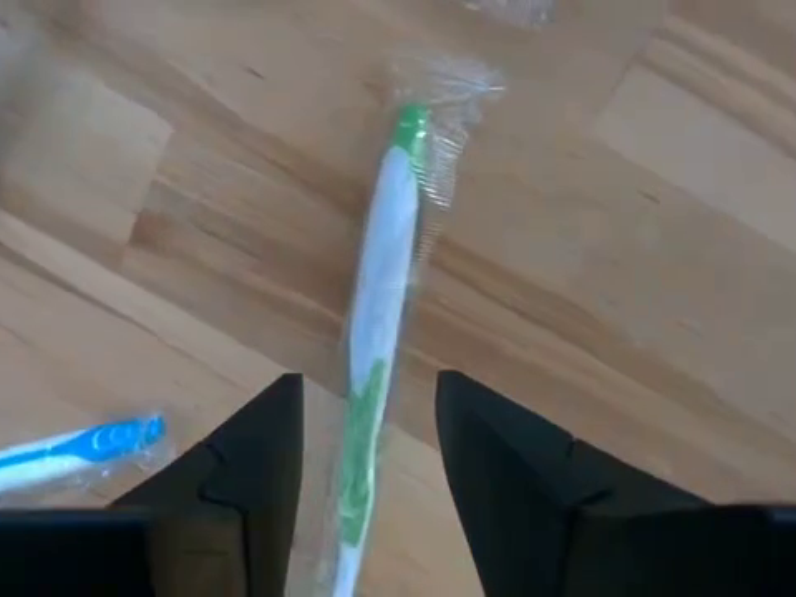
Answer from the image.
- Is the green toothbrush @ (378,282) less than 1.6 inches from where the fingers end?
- Yes
